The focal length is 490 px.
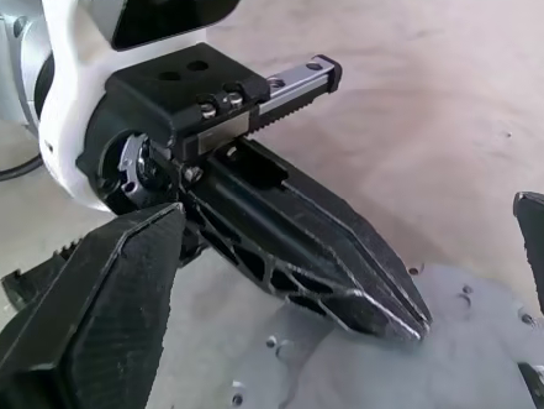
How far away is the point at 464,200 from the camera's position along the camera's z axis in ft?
0.645

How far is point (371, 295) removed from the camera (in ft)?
0.385

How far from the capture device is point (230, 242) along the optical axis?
13.3 centimetres

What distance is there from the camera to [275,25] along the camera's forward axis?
12.42 inches

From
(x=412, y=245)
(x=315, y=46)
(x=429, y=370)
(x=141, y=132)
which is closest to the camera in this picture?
(x=429, y=370)

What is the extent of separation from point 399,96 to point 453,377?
0.165 metres

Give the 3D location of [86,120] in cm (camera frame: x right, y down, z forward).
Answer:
(-5.3, -2.4, 14.2)

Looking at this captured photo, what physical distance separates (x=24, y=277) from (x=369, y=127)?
0.539ft

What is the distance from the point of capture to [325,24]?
0.998ft

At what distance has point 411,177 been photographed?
0.693ft

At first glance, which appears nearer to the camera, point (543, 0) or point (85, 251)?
point (85, 251)

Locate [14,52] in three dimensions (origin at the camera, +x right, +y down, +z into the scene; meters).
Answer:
(-0.087, -0.051, 0.166)

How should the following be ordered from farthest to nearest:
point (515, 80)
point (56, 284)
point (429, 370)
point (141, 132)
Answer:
point (515, 80) > point (141, 132) > point (429, 370) > point (56, 284)

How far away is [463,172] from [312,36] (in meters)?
0.142

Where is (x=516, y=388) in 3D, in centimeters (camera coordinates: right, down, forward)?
(5.6, 4.2, 10.9)

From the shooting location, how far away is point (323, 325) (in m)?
0.130

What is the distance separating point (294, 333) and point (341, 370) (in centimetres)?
1.7

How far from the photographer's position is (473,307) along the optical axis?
0.126m

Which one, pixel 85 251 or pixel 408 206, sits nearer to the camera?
pixel 85 251

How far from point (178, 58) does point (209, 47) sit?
0.54 inches

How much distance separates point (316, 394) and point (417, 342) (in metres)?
0.028

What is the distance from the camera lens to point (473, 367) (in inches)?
4.51
